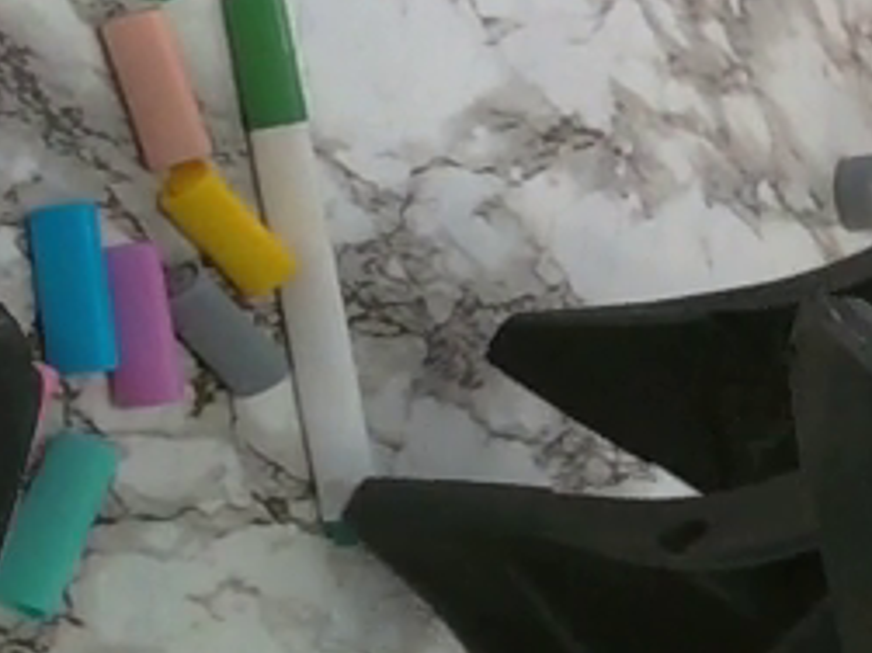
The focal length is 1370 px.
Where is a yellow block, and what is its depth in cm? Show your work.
Position in the image: (203, 203)
Endpoints: (171, 172), (281, 283)
Span in the image = √((281 - 171)² + (283 - 172)²) = 156 px
True span ≈ 3.2 cm
Depth = focal length · true span / span in the image = 1370 · 3.2 / 156 = 28.1 cm
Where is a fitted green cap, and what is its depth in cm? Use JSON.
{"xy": [258, 22], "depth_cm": 28.6}
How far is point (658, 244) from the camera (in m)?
0.440
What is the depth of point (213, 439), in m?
0.273
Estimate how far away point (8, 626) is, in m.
0.231
